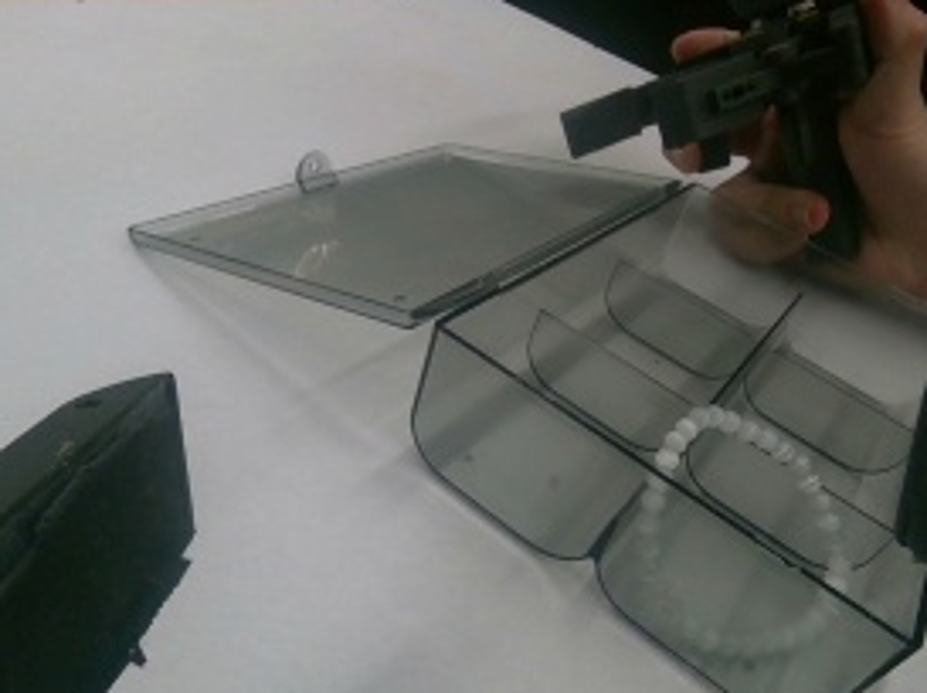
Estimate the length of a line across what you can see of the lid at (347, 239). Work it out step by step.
Actual span ~ 15.4 cm
Edge pixels: (155, 250), (613, 225)
Span in the image = sqrt((613 - 155)**2 + (250 - 225)**2) = 459 px
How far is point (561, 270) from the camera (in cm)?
23.2
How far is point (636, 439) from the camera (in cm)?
23.0
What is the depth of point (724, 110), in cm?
29.4
